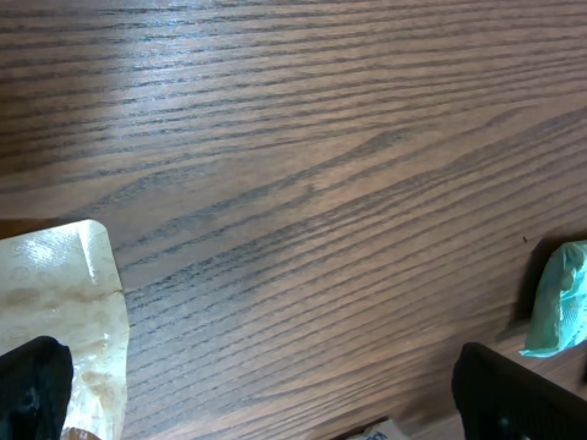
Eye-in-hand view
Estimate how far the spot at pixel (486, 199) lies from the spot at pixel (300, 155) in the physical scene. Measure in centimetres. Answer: 11.7
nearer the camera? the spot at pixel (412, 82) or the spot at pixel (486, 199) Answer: spot at pixel (412, 82)
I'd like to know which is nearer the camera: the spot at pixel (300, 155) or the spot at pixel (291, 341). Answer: spot at pixel (300, 155)
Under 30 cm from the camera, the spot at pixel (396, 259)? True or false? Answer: True.
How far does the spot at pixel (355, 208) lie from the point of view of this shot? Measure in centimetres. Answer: 18.3
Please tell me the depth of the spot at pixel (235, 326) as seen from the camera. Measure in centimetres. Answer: 17.5
